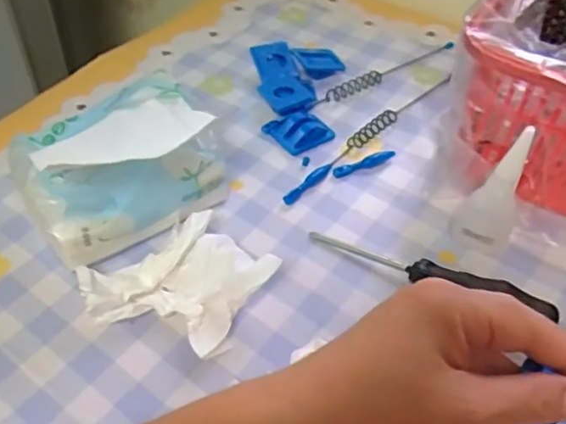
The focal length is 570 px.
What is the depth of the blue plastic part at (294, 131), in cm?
47.6
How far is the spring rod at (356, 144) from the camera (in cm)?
47.9
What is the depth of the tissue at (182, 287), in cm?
36.4
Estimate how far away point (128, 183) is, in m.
0.358
